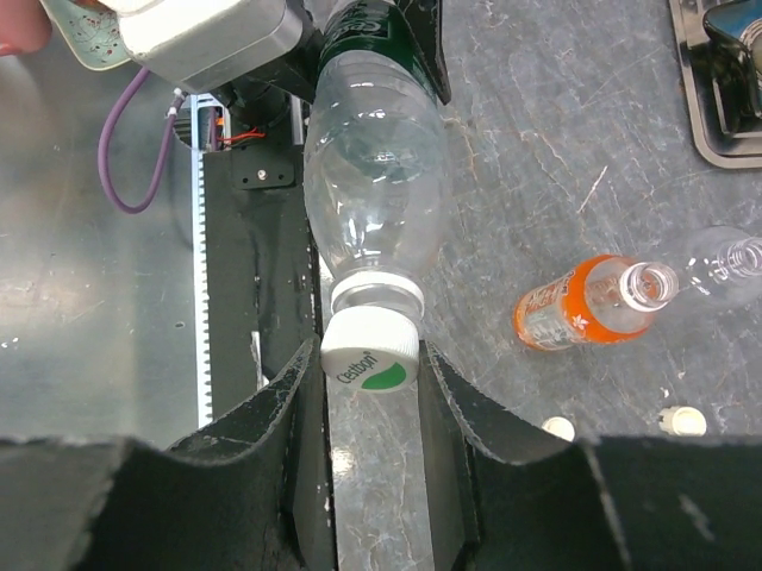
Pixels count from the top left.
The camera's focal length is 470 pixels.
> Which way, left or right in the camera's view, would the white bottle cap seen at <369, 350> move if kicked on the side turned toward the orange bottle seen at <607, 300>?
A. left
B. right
A. left
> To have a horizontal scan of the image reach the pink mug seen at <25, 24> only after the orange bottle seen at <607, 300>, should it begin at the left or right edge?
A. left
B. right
B. right
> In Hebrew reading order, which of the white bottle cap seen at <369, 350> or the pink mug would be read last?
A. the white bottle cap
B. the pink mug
B. the pink mug
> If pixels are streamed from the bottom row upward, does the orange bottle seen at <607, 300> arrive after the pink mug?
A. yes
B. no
B. no
